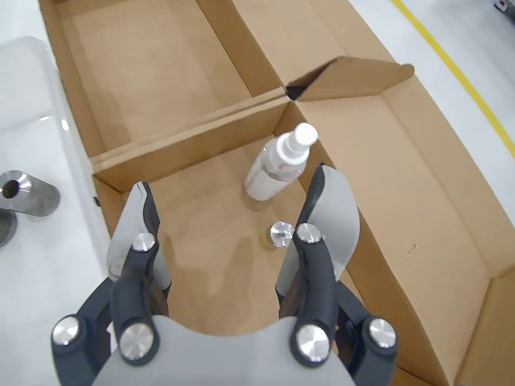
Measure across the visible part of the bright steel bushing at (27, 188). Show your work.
True span ≈ 3.8 cm
Edge pixels: (20, 213), (31, 175)
Apparent span = √((31 − 20)² + (213 − 175)²) = 40 px
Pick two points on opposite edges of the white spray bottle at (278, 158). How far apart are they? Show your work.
True span ≈ 4.0 cm
Edge pixels: (266, 142), (295, 180)
Apparent span = √((295 − 266)² + (180 − 142)²) = 48 px
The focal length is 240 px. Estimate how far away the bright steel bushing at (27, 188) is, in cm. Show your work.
Depth = focal length × true span ÷ apparent span = 240 × 3.8 ÷ 40 = 22.8 cm
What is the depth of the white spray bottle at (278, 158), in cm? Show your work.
Depth = focal length × true span ÷ apparent span = 240 × 4.0 ÷ 48 = 20.0 cm
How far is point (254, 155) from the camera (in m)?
0.299
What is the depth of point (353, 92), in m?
0.299
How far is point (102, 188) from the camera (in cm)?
21.3
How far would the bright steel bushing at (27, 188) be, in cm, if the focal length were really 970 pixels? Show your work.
Depth = focal length × true span ÷ apparent span = 970 × 3.8 ÷ 40 = 92.2 cm
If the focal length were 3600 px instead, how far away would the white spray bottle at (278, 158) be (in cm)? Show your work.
Depth = focal length × true span ÷ apparent span = 3600 × 4.0 ÷ 48 = 300.0 cm
